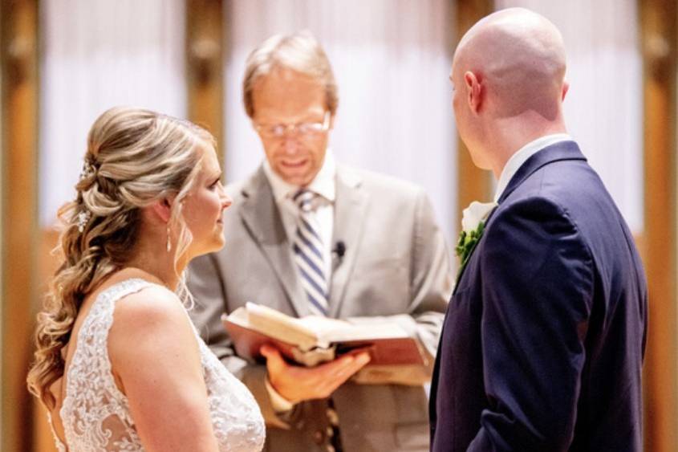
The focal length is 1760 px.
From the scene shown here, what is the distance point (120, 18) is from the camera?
9.54m

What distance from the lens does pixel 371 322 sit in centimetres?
564

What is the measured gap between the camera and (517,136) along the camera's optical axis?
3473 millimetres

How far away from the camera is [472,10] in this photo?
958cm

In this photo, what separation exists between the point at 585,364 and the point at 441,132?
254 inches

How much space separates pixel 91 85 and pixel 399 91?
1675mm

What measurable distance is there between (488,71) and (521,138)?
0.15m

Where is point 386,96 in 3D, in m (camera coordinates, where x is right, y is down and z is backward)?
(0.26, -0.71, -9.63)

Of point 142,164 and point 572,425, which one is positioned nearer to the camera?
point 572,425

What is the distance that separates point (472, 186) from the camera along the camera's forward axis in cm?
957

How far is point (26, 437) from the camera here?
9.30 meters

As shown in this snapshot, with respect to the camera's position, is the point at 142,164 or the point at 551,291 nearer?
the point at 551,291

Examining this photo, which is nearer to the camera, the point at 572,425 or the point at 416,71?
the point at 572,425

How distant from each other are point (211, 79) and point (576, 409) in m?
6.56

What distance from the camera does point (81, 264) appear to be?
3.90 metres

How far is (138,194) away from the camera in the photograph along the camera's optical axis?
3823mm

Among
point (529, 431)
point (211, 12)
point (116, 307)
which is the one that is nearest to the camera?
point (529, 431)

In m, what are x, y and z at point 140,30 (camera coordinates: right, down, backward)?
(-1.07, -1.06, -9.52)

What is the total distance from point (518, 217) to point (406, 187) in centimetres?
302

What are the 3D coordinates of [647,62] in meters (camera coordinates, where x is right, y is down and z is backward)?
(1.68, -0.89, -9.56)

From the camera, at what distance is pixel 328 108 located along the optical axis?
20.5 feet

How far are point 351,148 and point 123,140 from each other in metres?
5.75

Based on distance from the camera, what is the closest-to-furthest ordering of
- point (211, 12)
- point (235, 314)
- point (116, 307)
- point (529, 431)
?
point (529, 431)
point (116, 307)
point (235, 314)
point (211, 12)
